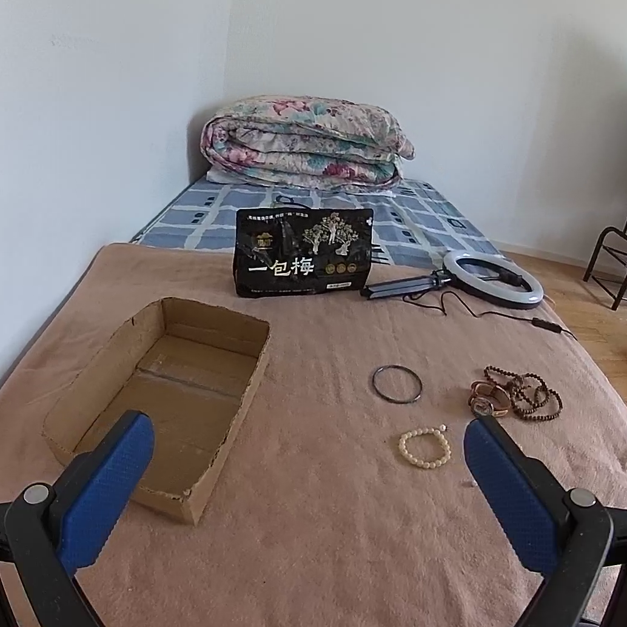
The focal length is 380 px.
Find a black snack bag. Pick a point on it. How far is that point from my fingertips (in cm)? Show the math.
Where the fingertips would meet: at (304, 406), depth ≈ 13.1 cm
Black snack bag: at (289, 250), depth ≈ 61.5 cm
Forward = object depth - fingertip depth = 61.5 - 13.1 = 48.4 cm
Right of the fingertips ≈ -2.6 cm
Down from the fingertips ≈ -13.1 cm
Straight-line distance = √(forward² + right² + down²) = √(48.4² + (-2.6)² + (-13.1)²) = 50.2 cm
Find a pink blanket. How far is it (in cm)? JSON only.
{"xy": [333, 557], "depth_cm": 28.2}
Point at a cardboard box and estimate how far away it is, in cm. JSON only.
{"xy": [184, 362], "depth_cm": 46.4}
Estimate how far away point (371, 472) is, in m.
0.366
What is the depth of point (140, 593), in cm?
22.5
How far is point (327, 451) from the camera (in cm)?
38.4
